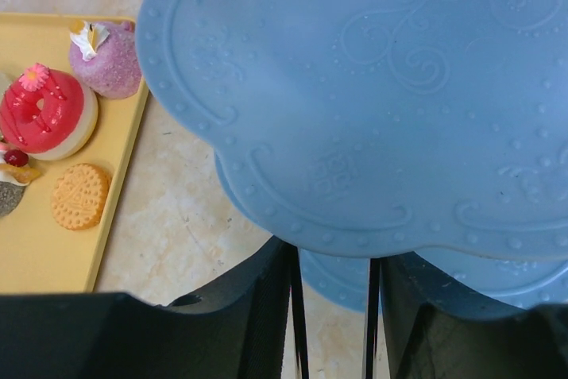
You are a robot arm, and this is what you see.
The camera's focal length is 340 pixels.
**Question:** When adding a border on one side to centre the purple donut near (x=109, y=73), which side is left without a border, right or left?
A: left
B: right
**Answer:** B

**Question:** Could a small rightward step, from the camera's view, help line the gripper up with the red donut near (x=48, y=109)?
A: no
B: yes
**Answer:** A

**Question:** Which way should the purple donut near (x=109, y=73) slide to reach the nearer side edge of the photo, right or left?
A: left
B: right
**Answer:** A

